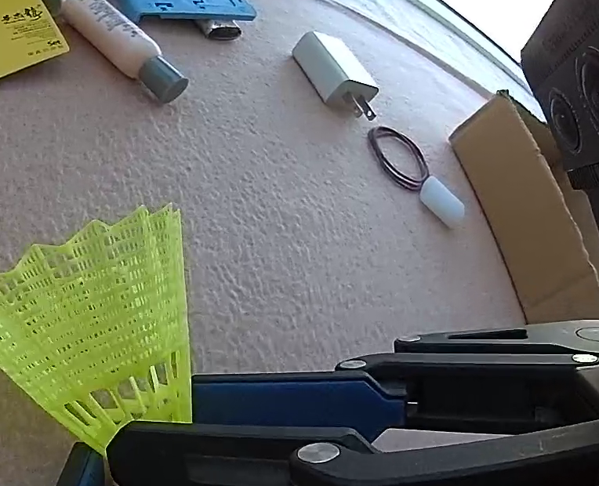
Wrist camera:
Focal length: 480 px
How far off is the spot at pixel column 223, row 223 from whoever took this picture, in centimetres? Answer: approx. 18.4 centimetres
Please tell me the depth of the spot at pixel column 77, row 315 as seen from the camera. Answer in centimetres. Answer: approx. 9.4 centimetres
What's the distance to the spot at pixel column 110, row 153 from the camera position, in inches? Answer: approx. 6.7 inches
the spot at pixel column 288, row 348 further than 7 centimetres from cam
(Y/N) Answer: Y
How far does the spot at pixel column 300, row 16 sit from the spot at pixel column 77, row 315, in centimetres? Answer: approx. 32.6 centimetres
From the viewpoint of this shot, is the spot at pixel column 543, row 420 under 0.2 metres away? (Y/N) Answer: Y
